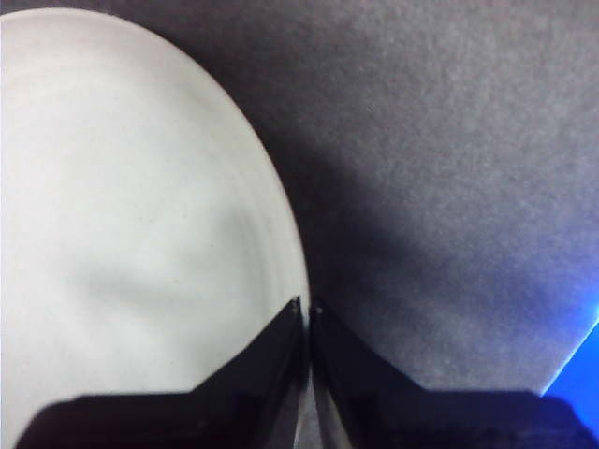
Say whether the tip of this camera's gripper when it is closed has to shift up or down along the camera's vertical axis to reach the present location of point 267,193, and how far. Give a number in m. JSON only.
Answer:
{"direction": "up", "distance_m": 0.041}

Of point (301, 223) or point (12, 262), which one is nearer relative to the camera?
point (301, 223)

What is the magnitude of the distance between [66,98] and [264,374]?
14.6 cm

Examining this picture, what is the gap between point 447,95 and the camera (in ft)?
0.50

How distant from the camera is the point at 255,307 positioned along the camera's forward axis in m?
0.16

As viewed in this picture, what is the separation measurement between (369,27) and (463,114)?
0.05 metres

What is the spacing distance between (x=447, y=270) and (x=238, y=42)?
0.389 ft

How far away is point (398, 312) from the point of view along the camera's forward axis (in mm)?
154

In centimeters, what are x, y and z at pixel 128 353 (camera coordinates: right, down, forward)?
(-7.4, 5.3, 17.6)

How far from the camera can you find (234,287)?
0.16 meters

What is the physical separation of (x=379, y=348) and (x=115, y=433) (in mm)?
116

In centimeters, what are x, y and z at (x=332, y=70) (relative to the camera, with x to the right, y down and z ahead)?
(1.0, -5.9, 16.3)

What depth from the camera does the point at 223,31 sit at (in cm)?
17.0

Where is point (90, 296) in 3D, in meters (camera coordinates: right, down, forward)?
(-0.091, 0.030, 0.180)

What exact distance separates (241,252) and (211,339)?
3.7 centimetres

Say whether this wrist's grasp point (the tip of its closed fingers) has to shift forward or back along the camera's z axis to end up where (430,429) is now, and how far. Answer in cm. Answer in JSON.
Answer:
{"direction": "back", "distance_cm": 7.1}

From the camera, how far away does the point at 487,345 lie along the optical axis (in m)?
0.15

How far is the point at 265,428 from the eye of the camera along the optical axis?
7.4 centimetres

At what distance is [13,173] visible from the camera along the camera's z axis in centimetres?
17.8

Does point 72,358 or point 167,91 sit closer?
point 167,91

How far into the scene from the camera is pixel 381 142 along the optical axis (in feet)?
0.51

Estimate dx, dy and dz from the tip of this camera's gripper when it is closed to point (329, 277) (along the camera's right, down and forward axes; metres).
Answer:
(0.008, -0.010, 0.035)

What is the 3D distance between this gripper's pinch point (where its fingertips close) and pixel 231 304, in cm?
5.0

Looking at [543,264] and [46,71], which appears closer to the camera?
[543,264]

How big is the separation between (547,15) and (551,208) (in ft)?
0.22
